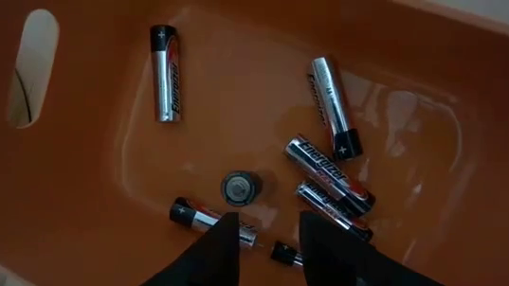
[request] To bring the silvery battery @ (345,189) to the orange tray @ (74,180), should the robot move it toward the left or the right side of the image?
A) right
B) left
[reply] B) left
[request] Does the silvery battery exceed the width that fits between gripper fingers opened to 0.9 inches?
A) Yes
B) No
[reply] B) No
